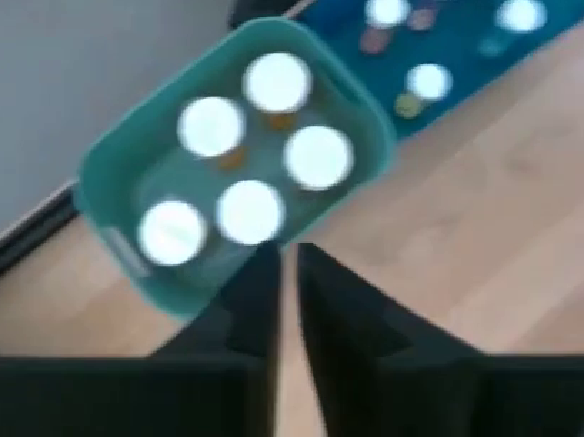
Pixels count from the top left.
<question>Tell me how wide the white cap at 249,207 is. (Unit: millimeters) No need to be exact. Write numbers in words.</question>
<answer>forty-five millimetres</answer>
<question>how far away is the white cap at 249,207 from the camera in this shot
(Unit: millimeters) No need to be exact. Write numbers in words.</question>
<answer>three hundred twenty millimetres</answer>
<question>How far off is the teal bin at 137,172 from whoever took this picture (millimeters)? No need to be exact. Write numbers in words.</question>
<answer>three hundred eighty-three millimetres</answer>
